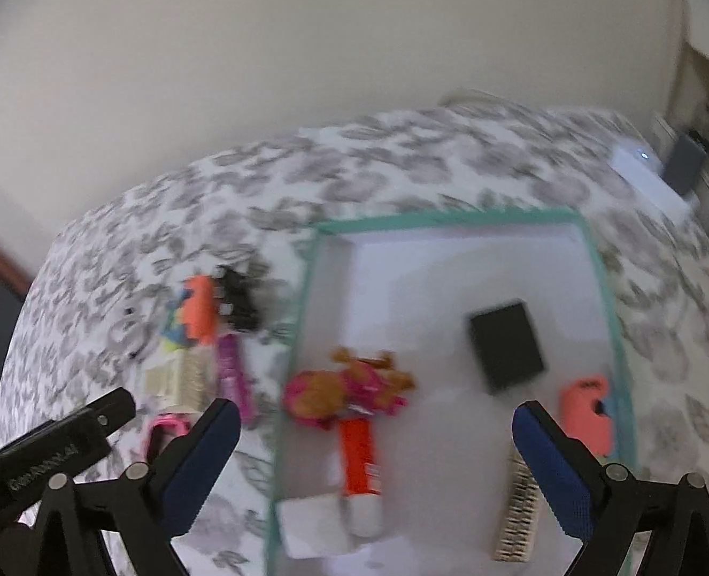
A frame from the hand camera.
Question: Between the orange clip @ 586,412 and the spot at pixel 191,230, what's closest to the camera? Format: JSON
Answer: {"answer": "orange clip @ 586,412"}

Question: So how far is the shallow teal-rimmed tray @ 603,302 from the orange clip @ 586,412 (cm)? Format: JSON
Answer: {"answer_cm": 8.3}

Question: Work out which of the shallow teal-rimmed tray @ 603,302 and the white block @ 312,524 is closer to the camera. Format: JSON
Answer: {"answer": "white block"}

Question: If I drew a straight line from the black charger @ 506,346 to the pink-and-brown toy pup @ 347,391, how long would it be (cm)? Format: JSON
Answer: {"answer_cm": 10.4}

